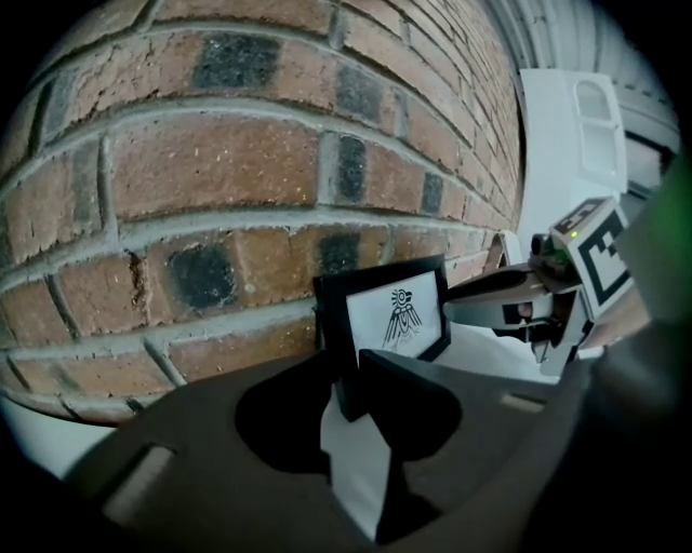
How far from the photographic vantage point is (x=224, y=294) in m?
0.078

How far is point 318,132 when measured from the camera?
74 mm

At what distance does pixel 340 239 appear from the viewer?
10.8 centimetres

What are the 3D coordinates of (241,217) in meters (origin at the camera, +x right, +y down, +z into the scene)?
(-0.052, -0.028, 0.071)

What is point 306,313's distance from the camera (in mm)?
114

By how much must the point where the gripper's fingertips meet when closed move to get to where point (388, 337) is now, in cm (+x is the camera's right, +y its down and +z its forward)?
(2.8, -0.1, 1.6)

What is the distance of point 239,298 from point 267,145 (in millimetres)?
84

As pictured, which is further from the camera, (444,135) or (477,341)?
(477,341)

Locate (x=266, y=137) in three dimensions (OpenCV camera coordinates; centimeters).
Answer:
(-3.9, -6.7, 6.2)

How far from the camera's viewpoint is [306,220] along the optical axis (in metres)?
0.091

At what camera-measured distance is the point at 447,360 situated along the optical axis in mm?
159

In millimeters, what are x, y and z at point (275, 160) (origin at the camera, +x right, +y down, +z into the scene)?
(-35, -58, 69)

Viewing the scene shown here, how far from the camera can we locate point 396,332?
0.131 m

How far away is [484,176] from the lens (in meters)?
0.226

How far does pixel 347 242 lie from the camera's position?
4.41 inches

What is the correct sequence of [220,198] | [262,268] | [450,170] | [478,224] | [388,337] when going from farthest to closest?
[478,224], [450,170], [388,337], [262,268], [220,198]

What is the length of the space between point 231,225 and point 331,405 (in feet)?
0.494

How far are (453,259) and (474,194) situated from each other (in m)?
0.118

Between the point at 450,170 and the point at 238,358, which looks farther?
the point at 450,170

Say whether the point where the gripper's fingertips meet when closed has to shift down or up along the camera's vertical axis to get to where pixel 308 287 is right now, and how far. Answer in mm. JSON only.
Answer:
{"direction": "up", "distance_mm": 44}

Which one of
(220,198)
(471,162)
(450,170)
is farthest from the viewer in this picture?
(471,162)

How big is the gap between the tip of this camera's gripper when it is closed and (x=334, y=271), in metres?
0.057

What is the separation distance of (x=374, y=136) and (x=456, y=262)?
24.8cm

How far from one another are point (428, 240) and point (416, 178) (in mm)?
71

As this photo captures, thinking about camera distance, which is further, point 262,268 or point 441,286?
point 441,286

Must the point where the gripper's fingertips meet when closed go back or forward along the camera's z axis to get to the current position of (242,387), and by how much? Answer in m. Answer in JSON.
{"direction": "back", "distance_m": 0.063}

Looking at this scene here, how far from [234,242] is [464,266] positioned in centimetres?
36.5
